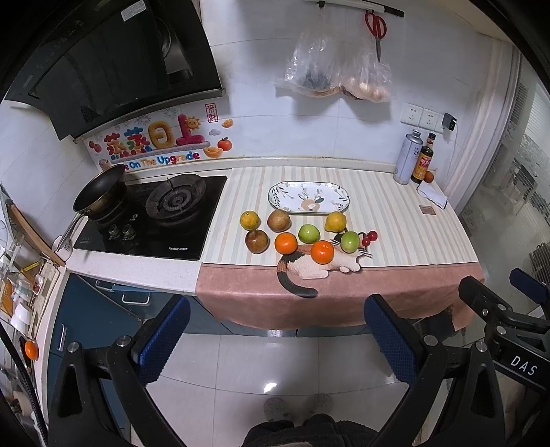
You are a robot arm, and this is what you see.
how long is the plate @ (304, 197) actually, not in the image
28.0 centimeters
What depth would a depth sensor at the camera report for the stove?
64.9 centimeters
Between the stove @ (161, 219) and the plate @ (304, 197), how far is it?
50.7 centimeters
For this image, determine the depth of the plate @ (304, 197).
72.5 centimeters
